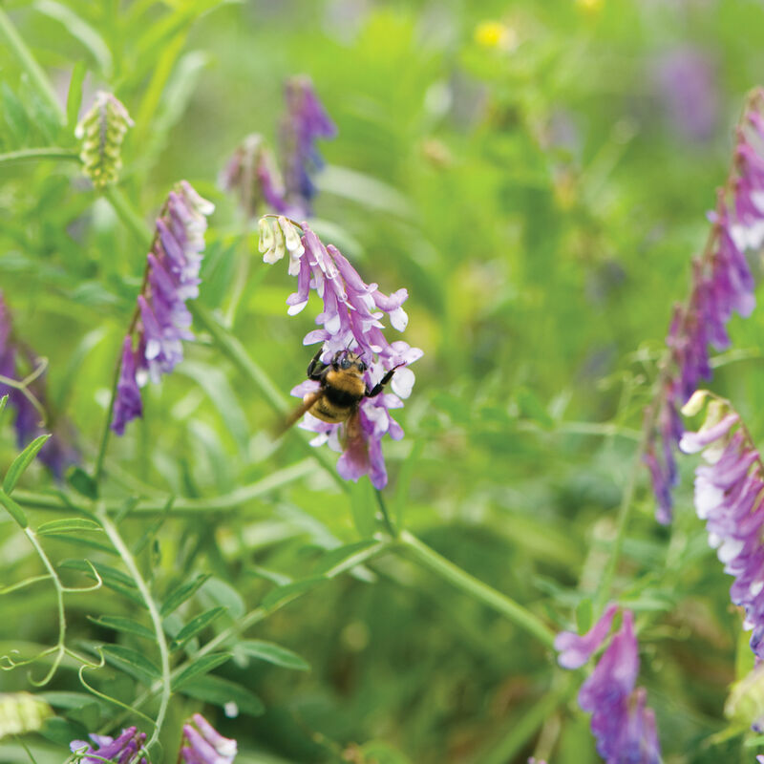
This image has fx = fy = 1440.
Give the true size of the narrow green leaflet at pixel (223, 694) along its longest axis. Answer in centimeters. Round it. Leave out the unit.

2

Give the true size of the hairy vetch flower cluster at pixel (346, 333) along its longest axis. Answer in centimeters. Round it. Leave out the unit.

6

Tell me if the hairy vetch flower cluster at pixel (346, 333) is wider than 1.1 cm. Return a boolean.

true

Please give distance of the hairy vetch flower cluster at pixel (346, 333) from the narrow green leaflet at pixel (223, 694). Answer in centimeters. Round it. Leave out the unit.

9

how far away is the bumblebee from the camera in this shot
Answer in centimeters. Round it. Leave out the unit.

31

